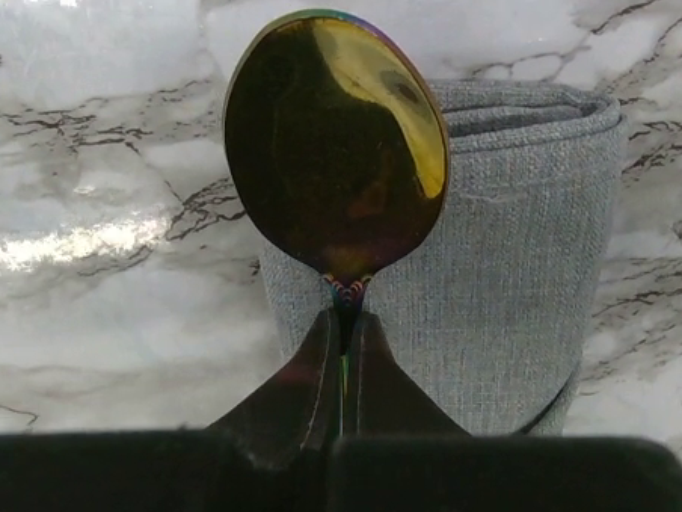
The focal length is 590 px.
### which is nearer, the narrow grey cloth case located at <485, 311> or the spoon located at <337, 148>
spoon

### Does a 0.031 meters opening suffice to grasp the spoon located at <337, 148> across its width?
no

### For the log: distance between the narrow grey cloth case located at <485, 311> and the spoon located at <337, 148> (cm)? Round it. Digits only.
6

